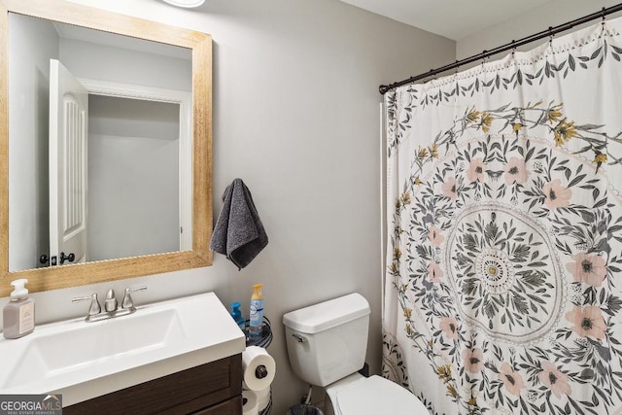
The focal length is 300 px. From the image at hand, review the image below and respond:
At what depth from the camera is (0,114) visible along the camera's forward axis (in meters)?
1.00

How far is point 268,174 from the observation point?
1.50 meters

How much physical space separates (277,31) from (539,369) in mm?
1926

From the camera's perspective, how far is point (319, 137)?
5.43 ft

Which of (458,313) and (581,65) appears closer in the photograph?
(581,65)

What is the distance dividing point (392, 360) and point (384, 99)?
160cm

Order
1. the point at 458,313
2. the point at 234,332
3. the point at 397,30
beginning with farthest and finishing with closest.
the point at 397,30 → the point at 458,313 → the point at 234,332

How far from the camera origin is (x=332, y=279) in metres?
1.73

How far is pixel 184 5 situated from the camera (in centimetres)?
125

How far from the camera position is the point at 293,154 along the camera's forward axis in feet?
5.17

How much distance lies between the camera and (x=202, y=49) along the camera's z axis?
130cm

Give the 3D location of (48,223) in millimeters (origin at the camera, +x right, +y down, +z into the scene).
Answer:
(-958, 57, 1101)

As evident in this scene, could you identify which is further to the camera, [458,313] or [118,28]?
[458,313]

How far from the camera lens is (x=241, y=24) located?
1406 millimetres

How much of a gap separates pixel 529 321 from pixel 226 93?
165 cm

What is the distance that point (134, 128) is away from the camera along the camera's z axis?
1.24 meters

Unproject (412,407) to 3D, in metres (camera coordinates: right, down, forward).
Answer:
(0.46, 0.90, 1.36)

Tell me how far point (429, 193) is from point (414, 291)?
0.56m

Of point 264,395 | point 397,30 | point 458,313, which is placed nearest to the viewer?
point 264,395

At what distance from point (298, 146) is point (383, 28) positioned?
96 centimetres

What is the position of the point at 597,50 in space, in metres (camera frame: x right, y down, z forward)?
(1.01, -0.55, 1.06)

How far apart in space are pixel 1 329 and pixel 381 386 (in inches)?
61.5

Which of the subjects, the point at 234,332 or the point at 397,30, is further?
the point at 397,30
